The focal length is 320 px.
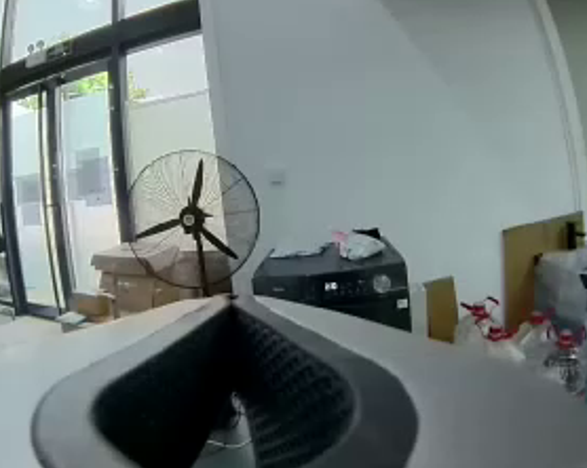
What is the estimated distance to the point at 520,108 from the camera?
1.913 metres

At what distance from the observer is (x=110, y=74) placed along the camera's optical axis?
241.4 centimetres

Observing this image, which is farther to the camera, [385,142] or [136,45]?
[136,45]

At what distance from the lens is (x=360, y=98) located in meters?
1.992

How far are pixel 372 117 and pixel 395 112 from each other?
15.7cm

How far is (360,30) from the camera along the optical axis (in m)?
1.885

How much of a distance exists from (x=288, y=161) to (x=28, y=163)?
9.789ft

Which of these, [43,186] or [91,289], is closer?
[91,289]

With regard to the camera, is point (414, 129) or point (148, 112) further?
point (148, 112)

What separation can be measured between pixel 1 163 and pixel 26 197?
582mm

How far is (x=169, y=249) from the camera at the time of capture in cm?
217.3

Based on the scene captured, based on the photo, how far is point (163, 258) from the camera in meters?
2.183

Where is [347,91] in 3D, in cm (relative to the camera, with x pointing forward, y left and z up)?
(198.9, -38.5, 92.5)

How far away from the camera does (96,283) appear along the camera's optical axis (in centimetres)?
291.3

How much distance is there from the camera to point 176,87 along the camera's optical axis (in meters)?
2.450

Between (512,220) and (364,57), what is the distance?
150.0 cm

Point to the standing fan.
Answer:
[195,218]

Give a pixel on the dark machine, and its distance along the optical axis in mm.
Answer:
[334,283], 1354 mm

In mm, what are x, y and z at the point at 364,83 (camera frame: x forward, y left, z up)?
(1968, -501, 974)
